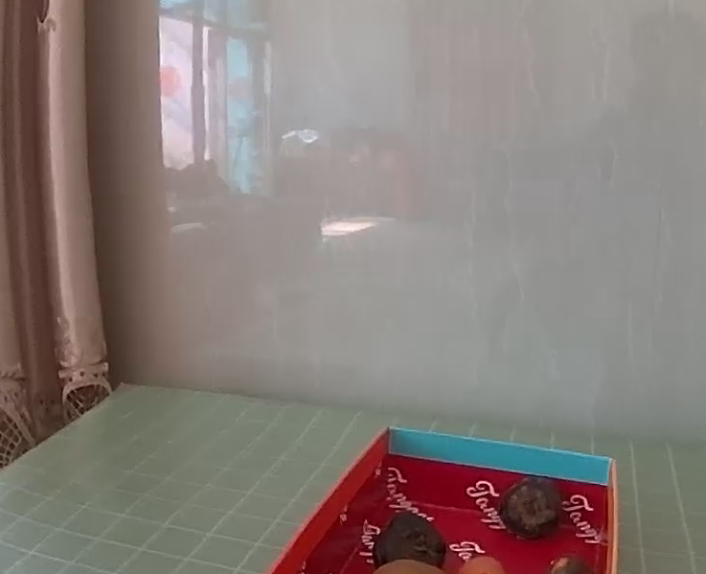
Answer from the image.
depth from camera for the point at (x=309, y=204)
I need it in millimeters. Depth: 724 mm.
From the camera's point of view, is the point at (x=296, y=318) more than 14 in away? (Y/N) Y
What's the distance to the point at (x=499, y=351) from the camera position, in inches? I'd estimate 27.0 in.
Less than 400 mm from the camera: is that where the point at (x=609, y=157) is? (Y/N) N
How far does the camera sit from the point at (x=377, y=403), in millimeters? The depth is 734 mm.
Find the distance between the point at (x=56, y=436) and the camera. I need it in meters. It's about 0.618 m away.
